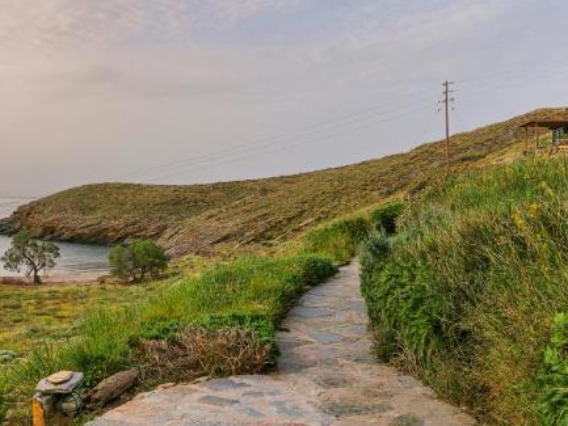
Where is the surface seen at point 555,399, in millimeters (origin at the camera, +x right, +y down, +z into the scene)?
(1556, 1110, 4143)

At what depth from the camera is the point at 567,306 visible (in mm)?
4552

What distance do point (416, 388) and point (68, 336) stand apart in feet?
16.6

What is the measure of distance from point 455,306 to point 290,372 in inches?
65.8

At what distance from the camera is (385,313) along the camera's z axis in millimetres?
6700

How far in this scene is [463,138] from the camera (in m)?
45.2

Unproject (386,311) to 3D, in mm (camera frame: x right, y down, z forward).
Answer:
(972, 1007, 6668)

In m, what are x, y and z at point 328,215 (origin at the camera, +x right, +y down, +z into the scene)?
(1.59, 0.09, 25.99)

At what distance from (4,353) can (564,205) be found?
26.4 feet

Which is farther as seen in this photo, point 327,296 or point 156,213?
point 156,213

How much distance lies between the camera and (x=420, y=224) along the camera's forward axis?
811 cm

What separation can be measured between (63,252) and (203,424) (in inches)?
1282

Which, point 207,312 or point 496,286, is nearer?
point 496,286

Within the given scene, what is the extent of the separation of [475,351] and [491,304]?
1.46 ft

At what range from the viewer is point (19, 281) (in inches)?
842

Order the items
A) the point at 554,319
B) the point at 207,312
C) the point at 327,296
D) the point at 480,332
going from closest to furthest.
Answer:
the point at 554,319
the point at 480,332
the point at 207,312
the point at 327,296

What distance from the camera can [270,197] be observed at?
3844 cm

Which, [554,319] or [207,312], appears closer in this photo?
[554,319]

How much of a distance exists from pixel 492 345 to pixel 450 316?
620 millimetres

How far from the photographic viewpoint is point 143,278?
19.7 meters

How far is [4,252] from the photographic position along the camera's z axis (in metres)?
22.0

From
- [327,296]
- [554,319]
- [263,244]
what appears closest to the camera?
[554,319]

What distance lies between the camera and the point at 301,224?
26020 mm
